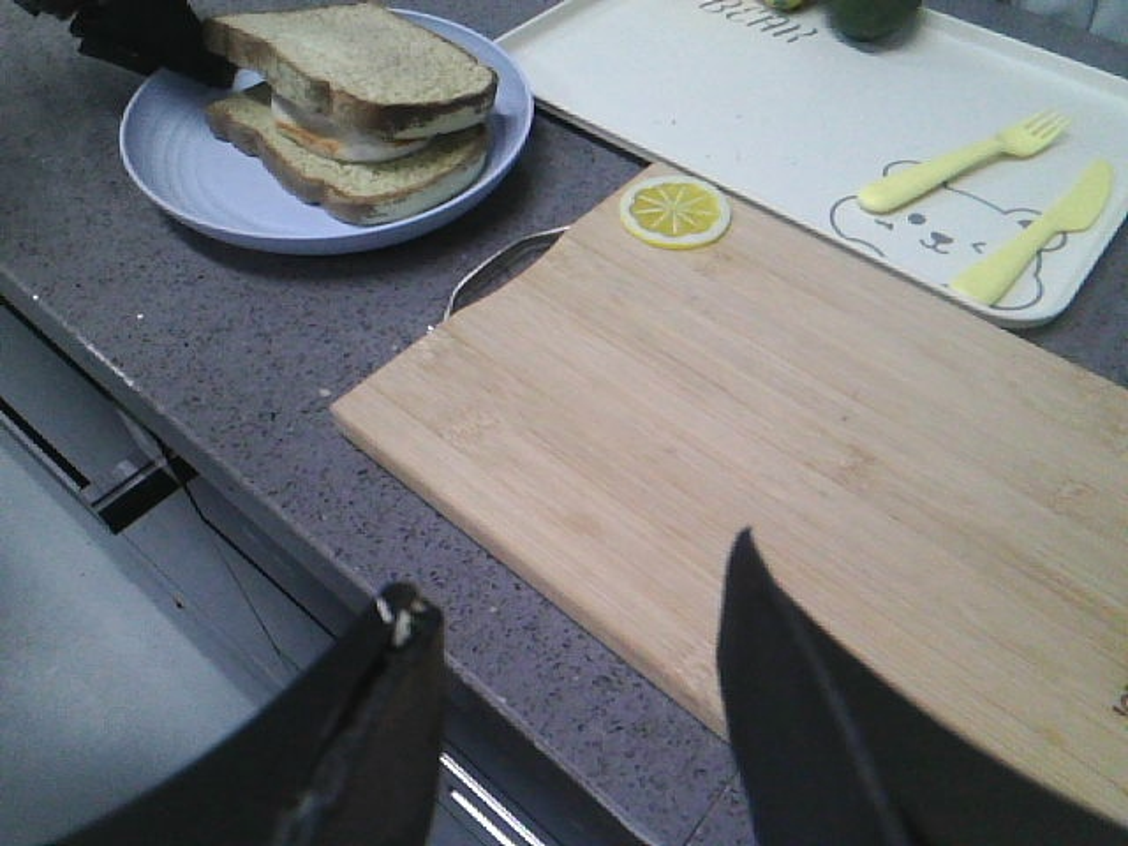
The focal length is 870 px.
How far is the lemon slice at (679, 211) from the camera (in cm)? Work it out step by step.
True size ≈ 5.8 cm
Opposite edges: (619, 211), (730, 211)
Size in pixels = 730 - 619 = 111 px
Depth = focal length · true size / size in pixels = 870 · 5.8 / 111 = 45.5 cm
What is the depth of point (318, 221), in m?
0.470
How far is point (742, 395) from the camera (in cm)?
38.0
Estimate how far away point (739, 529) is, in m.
0.337
